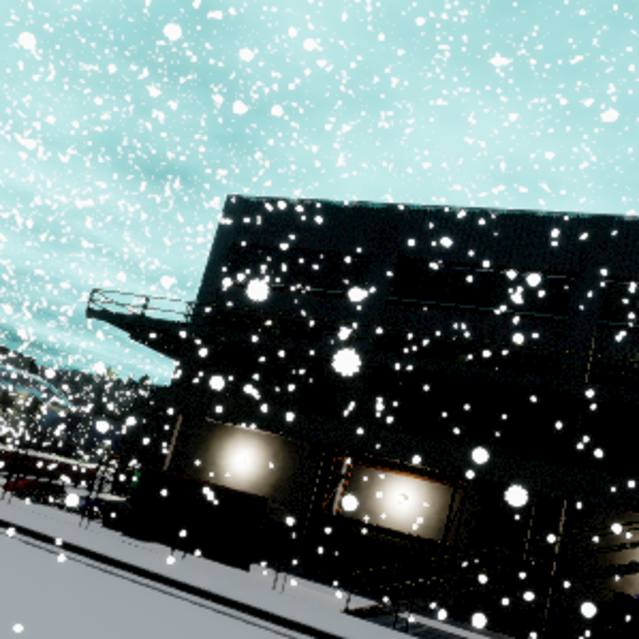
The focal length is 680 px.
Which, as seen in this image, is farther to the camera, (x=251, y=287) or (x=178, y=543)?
(x=178, y=543)

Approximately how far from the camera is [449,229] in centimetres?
2778

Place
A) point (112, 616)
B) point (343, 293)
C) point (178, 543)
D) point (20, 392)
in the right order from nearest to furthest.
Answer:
point (112, 616)
point (178, 543)
point (343, 293)
point (20, 392)

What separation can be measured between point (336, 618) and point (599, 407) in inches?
504

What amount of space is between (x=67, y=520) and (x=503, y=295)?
56.9 ft

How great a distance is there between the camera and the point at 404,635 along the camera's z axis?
49.0 ft

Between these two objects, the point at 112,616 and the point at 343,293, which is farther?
the point at 343,293

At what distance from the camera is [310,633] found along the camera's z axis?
13.2 metres

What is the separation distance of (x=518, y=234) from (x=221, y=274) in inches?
513

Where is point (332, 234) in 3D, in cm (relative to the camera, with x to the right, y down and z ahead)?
(58, -360, 2985)

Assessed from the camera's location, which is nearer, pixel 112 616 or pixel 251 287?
pixel 251 287

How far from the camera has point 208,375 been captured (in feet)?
97.9

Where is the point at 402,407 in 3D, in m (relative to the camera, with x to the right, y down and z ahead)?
(3.21, 3.43, 26.02)

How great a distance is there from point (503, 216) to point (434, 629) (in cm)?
1584

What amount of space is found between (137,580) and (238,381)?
14877 millimetres

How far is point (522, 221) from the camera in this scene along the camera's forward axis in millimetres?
26717

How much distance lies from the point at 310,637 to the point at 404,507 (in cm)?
1205

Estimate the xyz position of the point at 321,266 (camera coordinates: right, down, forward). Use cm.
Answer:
(11, -220, 2961)

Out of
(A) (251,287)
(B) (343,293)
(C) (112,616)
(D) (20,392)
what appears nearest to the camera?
(A) (251,287)

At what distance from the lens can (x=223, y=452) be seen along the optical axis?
28308 mm

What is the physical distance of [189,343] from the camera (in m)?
30.5

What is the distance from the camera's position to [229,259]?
3157cm

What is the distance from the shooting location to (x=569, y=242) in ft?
84.4
